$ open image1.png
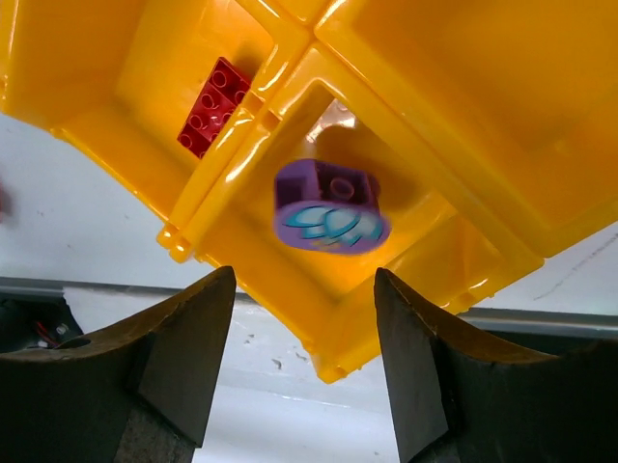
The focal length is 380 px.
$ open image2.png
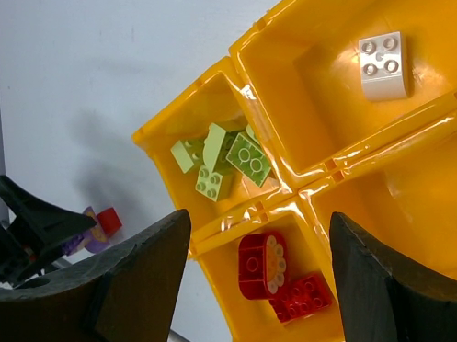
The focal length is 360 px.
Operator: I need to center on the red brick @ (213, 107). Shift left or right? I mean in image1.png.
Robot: Left.
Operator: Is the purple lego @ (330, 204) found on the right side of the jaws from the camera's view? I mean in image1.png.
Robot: Yes.
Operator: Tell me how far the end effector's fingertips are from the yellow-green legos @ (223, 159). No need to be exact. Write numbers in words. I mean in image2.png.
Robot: Twenty-two centimetres.
